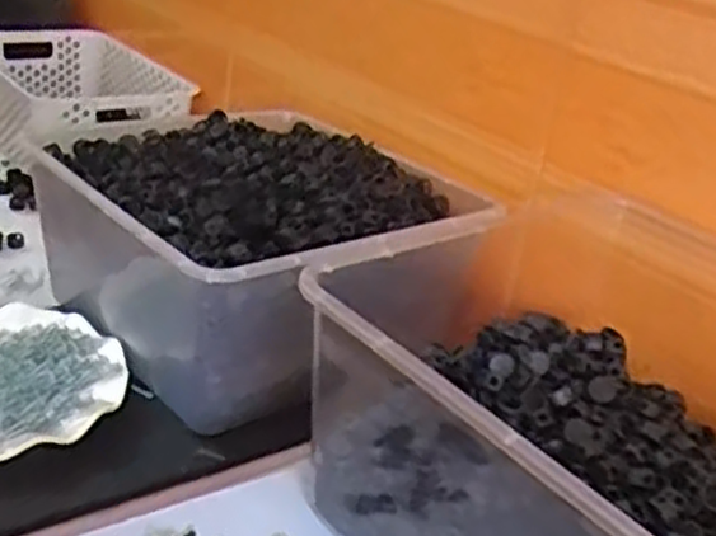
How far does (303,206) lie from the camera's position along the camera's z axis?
717mm

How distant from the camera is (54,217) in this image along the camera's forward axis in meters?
0.817

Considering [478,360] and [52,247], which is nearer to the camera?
[478,360]

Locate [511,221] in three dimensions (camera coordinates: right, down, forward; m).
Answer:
(0.122, -0.037, 0.765)

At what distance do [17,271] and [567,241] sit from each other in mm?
488

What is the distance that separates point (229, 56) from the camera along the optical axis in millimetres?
1073

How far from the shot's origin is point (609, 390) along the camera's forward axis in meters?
0.604

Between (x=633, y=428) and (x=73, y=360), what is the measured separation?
0.390 metres

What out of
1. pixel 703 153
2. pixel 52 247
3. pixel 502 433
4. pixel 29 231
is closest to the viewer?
pixel 502 433

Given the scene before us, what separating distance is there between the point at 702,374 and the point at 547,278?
0.134 m

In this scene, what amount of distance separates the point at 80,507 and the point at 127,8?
100.1 cm

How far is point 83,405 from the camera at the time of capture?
65.1cm

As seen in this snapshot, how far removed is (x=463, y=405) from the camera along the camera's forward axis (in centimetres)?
40.2

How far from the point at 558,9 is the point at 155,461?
17.22 inches

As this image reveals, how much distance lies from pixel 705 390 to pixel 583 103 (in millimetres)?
212

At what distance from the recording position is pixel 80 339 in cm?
71.7

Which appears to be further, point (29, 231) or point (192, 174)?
point (29, 231)

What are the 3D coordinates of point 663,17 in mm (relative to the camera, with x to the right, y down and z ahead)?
(202, -167, 646)

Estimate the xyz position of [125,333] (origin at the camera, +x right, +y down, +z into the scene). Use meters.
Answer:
(-0.179, 0.050, 0.729)

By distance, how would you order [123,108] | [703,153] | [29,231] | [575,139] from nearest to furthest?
[703,153] → [575,139] → [29,231] → [123,108]

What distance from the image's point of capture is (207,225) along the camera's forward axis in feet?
2.396

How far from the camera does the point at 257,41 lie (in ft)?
3.468

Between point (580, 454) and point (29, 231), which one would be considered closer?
point (580, 454)
